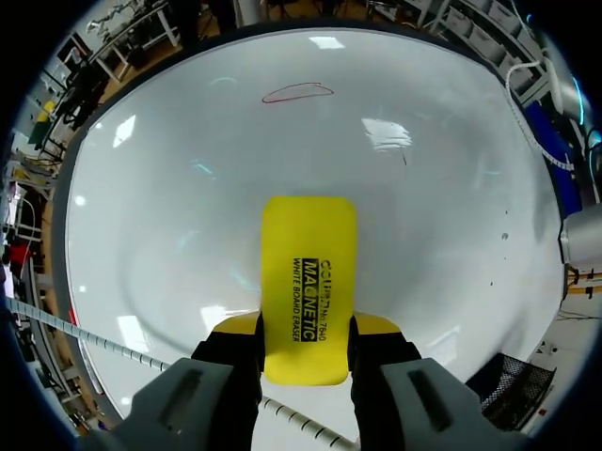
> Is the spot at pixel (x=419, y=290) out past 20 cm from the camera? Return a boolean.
false
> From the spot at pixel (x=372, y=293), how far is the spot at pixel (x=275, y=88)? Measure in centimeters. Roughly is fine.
I'd say 19 cm.
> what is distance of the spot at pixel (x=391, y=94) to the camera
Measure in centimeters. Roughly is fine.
The spot at pixel (x=391, y=94) sits about 15 cm away.
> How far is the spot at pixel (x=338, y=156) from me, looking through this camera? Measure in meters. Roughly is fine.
Around 0.14 m.
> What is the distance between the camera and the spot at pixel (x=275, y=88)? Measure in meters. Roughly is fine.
0.15 m from the camera.
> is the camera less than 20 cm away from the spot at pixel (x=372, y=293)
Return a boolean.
true
